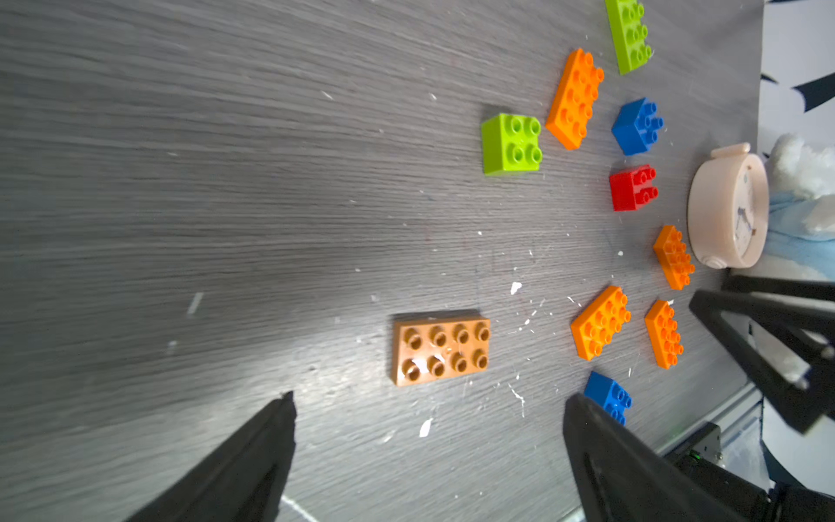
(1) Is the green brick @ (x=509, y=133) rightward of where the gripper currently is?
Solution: Yes.
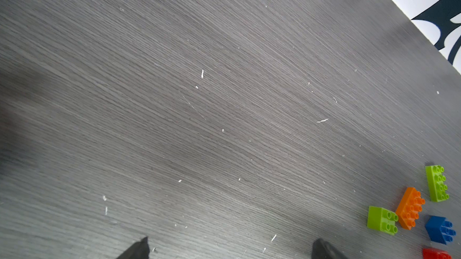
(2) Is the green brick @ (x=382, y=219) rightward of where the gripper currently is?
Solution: Yes.
